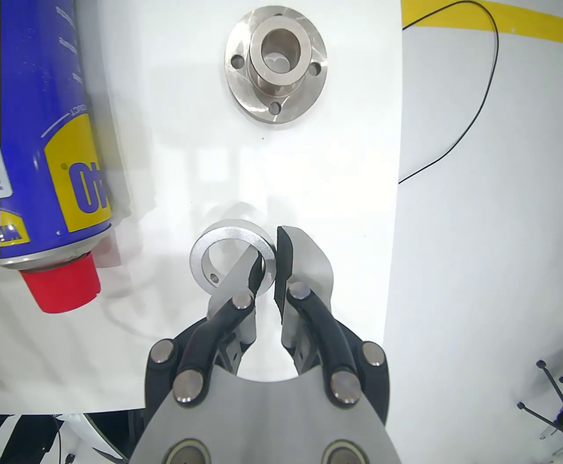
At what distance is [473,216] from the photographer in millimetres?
799

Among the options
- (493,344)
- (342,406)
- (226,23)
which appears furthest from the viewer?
(493,344)

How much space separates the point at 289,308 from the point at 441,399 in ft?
5.24

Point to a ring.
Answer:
(228, 229)

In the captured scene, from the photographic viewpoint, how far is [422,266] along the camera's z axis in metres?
0.83

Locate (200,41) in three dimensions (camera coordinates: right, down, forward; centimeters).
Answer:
(-4.5, -10.9, 11.7)

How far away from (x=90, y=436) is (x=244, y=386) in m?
0.89

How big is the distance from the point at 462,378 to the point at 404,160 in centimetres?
120.6

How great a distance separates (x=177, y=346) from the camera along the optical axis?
0.07 meters

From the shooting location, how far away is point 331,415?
5.9 centimetres

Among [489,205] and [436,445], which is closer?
[489,205]

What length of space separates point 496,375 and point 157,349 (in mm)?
1822

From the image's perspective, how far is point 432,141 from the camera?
2.292 feet

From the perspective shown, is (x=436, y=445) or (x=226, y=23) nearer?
(x=226, y=23)

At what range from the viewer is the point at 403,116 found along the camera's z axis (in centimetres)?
66.6

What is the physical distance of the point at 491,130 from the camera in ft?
2.33

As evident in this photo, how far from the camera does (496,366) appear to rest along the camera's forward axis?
108.6 cm

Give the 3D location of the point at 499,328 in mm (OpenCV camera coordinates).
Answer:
(1112, 486, 1000)
